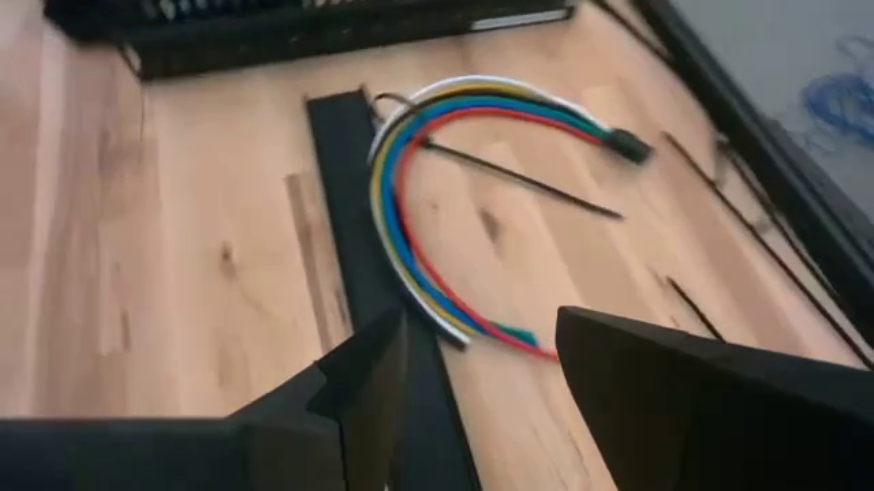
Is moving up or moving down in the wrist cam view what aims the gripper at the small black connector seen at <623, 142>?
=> up
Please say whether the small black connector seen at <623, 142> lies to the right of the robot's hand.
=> yes
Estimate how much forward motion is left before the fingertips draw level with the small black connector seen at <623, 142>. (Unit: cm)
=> ~25.9cm
